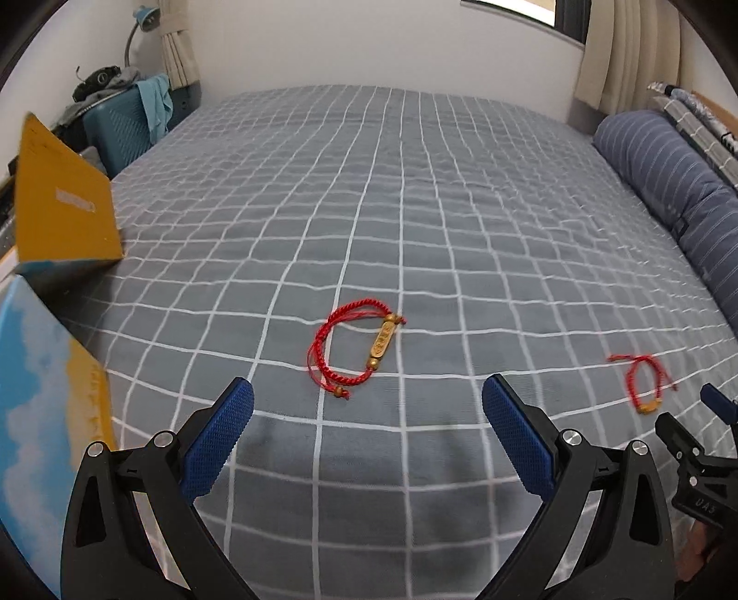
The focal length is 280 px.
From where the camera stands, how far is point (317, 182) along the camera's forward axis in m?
0.38

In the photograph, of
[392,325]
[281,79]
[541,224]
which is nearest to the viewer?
[392,325]

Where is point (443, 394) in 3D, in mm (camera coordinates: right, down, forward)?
(48, 58, 168)

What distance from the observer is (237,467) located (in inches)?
5.11

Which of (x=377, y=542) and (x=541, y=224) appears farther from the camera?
(x=541, y=224)

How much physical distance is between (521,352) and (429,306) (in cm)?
8.1

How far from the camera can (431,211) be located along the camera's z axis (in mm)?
326

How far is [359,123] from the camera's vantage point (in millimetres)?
590

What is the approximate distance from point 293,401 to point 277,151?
49.7cm

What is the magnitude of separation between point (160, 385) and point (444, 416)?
195 mm

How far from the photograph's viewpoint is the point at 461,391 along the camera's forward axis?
16.9 centimetres

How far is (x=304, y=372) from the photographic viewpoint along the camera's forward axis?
17.4 cm

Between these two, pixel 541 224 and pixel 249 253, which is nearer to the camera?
pixel 249 253

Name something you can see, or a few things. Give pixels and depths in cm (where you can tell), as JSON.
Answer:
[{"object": "open box", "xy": [51, 369]}, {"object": "grey checked bed", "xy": [415, 208], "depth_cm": 33.0}, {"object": "gold bar", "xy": [383, 339], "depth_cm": 19.0}]

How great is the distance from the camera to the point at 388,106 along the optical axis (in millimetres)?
656

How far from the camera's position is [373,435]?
15.0 cm

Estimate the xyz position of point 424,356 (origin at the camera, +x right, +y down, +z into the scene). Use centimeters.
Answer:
(3.9, 3.6, 18.8)

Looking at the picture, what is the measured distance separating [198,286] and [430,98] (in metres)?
0.87
